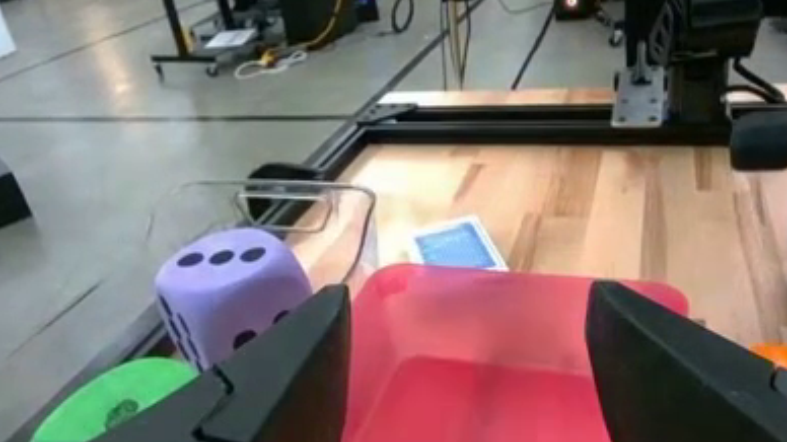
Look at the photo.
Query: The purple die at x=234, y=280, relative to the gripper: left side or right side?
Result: Left!
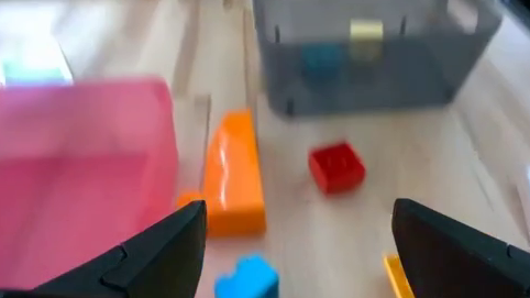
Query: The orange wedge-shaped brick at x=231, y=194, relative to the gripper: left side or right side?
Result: Left!
